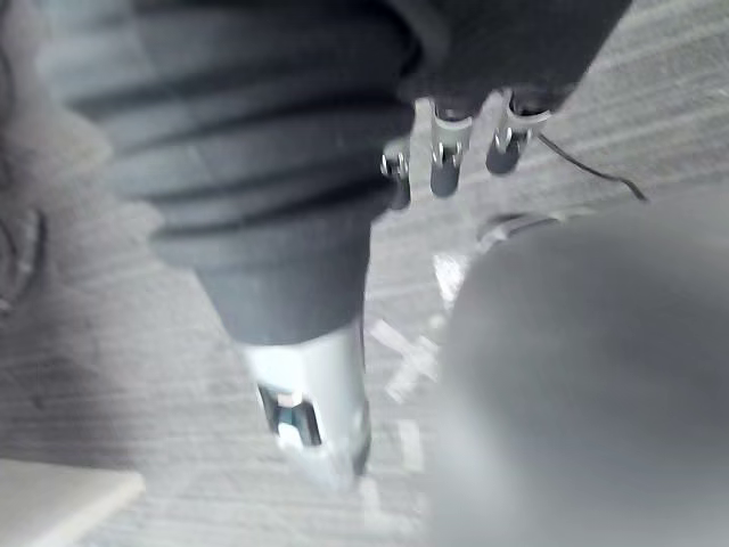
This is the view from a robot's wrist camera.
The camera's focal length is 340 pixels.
| depth reading for the spot at (330, 458) | 110 millimeters |
| range the spot at (330, 458) to the spot at (480, 367) | 87 millimeters |
| depth of the spot at (442, 24) | 61 millimeters |
| farther from viewpoint the spot at (558, 294) vs the spot at (518, 388) | The spot at (558, 294) |
| spatial distance the spot at (362, 230) to the spot at (157, 515) | 1247 millimeters |
